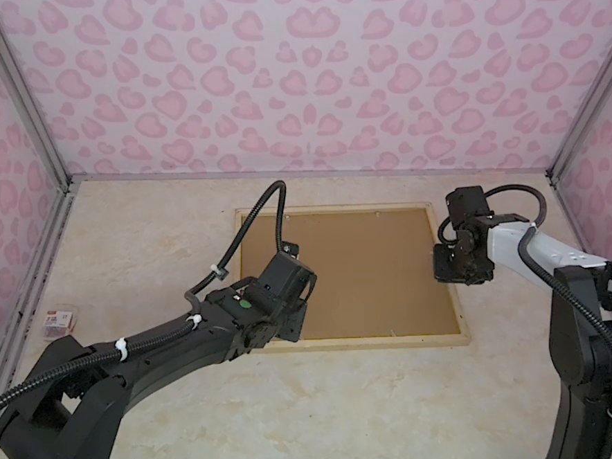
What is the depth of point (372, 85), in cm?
108.2
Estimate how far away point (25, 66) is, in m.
1.036
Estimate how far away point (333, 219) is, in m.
1.130
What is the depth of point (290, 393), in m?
0.901
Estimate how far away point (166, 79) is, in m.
1.066
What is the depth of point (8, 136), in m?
1.057
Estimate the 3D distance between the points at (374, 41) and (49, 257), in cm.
81.0
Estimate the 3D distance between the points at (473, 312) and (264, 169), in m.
0.570
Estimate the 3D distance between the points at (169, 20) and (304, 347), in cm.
65.7
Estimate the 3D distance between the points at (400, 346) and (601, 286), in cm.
42.0
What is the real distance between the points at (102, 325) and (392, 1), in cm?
81.1
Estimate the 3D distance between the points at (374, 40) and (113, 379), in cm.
80.7
